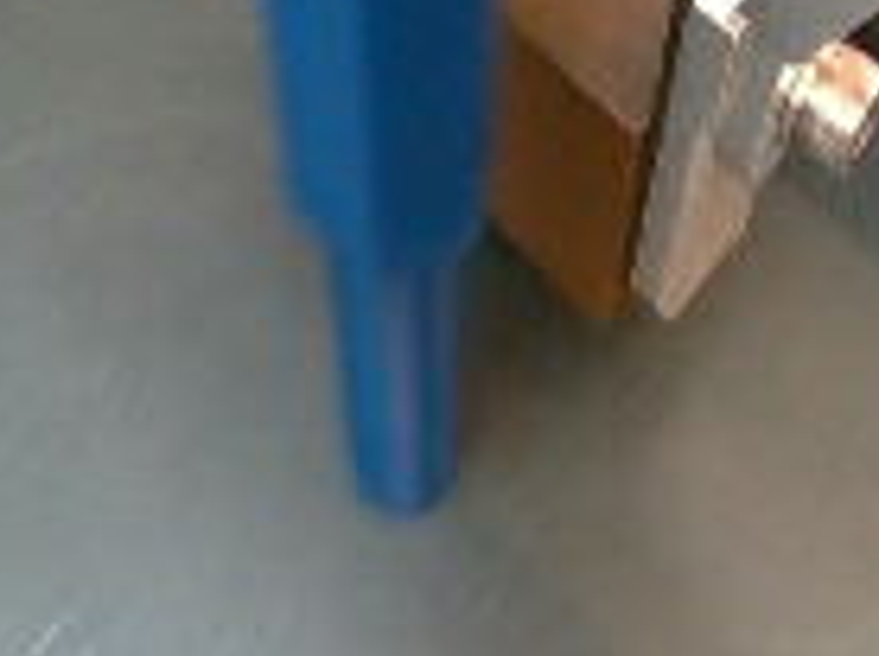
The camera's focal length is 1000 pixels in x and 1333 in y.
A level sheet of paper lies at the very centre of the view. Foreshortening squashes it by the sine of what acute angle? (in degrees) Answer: Approximately 56 deg.
